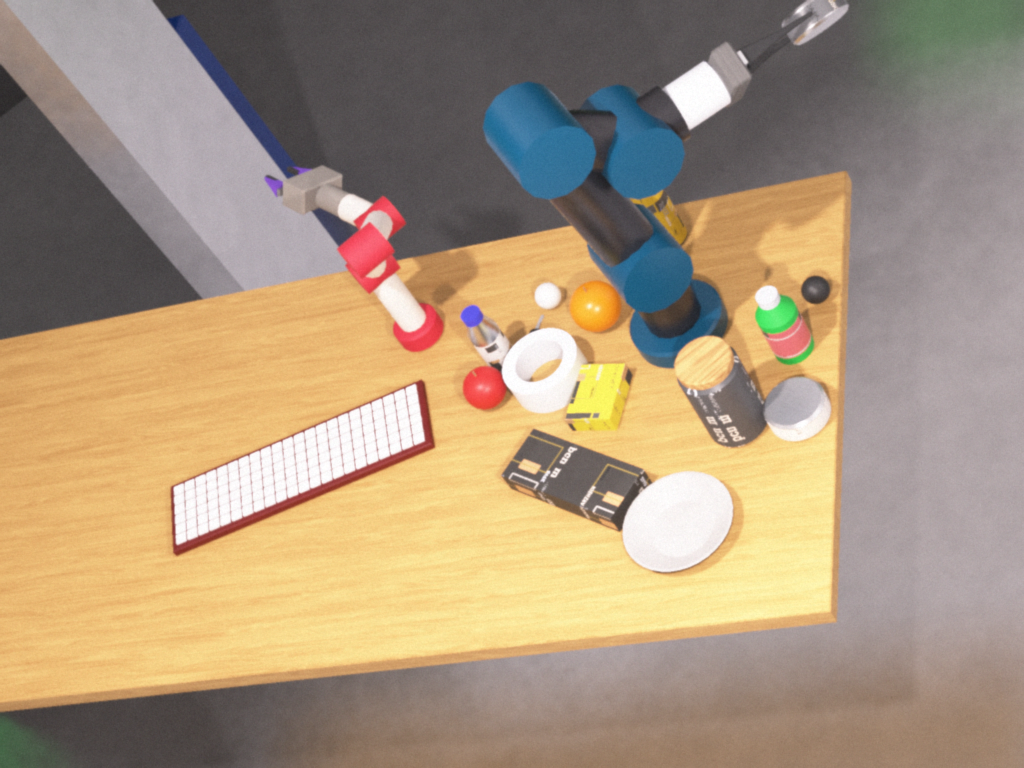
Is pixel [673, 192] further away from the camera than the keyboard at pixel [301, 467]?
Yep

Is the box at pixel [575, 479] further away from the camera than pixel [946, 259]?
Nope

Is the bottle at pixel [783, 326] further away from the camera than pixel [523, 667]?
Nope

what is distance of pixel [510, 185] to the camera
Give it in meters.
4.30 m

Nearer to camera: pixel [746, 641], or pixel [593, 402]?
Pixel [593, 402]

